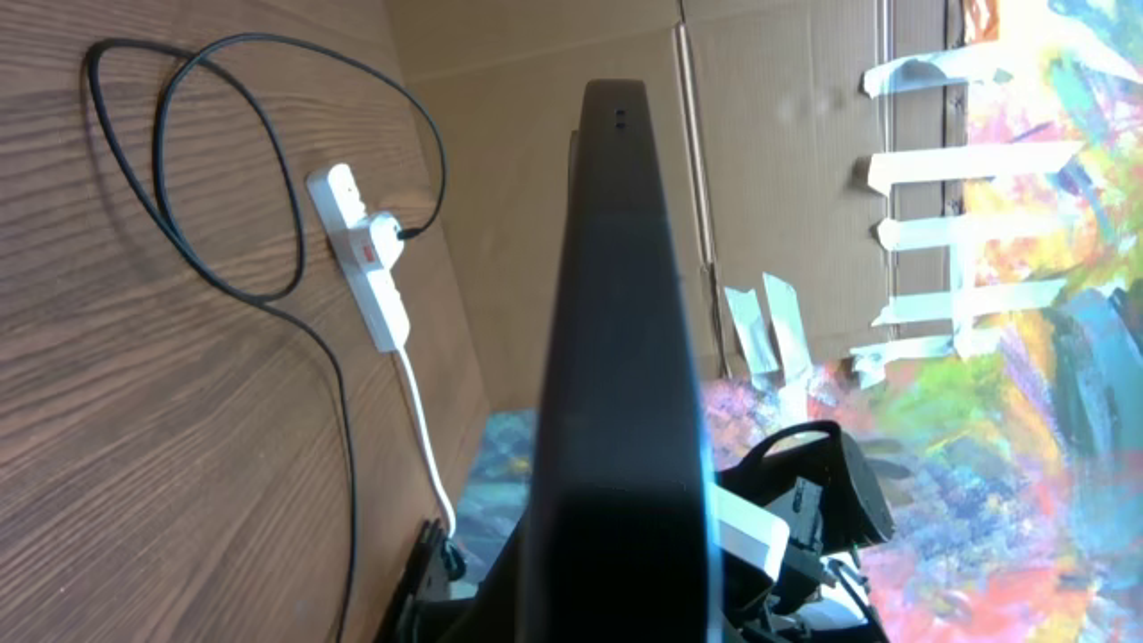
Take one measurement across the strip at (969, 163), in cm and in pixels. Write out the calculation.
Actual span: about 35.3 cm
Edge pixels: (869, 176), (1076, 150)
Span in the image = sqrt((1076 - 869)^2 + (176 - 150)^2) = 209 px
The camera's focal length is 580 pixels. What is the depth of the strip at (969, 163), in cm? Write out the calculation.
Depth = focal length * actual span / span in the image = 580 * 35.3 / 209 = 98.0 cm
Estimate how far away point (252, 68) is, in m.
0.501
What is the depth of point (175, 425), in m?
0.351
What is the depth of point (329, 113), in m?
0.636
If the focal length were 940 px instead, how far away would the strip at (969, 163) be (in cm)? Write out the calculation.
Depth = focal length * actual span / span in the image = 940 * 35.3 / 209 = 158.8 cm
